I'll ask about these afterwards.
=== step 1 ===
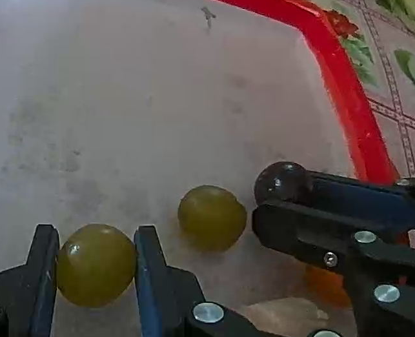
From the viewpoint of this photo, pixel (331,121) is 21.6 centimeters away.
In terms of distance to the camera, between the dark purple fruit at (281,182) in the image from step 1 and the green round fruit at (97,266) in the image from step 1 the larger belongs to the dark purple fruit.
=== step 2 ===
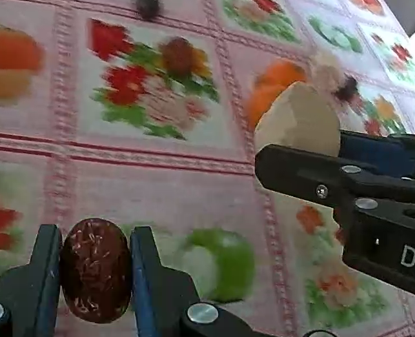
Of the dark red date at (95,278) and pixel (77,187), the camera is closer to the dark red date at (95,278).
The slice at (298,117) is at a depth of 16.2 centimeters.
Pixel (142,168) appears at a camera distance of 20.9 centimeters.
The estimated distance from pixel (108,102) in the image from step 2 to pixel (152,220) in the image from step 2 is 7.3 centimeters.
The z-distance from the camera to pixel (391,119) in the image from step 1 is 26.0 centimeters.
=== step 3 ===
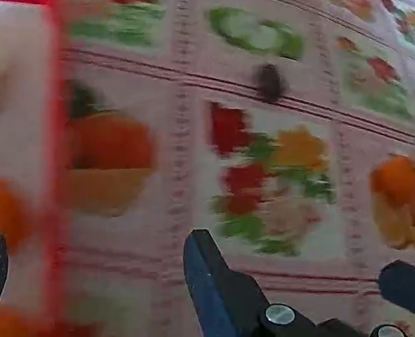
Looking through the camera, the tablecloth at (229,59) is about 27.1 centimeters away.
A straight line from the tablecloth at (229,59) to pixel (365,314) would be 19.0 centimeters long.
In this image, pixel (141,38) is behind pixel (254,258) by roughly 4.4 centimeters.
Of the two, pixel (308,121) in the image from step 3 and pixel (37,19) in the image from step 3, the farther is pixel (308,121) in the image from step 3.
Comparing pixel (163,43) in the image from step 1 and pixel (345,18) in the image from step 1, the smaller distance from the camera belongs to pixel (163,43) in the image from step 1.
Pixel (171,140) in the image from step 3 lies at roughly 22.3 centimeters from the camera.
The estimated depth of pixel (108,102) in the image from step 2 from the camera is 22.0 centimeters.
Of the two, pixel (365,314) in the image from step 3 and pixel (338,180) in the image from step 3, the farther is pixel (338,180) in the image from step 3.
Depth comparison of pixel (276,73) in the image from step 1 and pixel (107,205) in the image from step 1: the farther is pixel (276,73) in the image from step 1.
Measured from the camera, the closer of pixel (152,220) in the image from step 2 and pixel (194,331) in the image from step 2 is pixel (194,331) in the image from step 2.
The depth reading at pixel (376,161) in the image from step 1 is 18.9 centimeters.
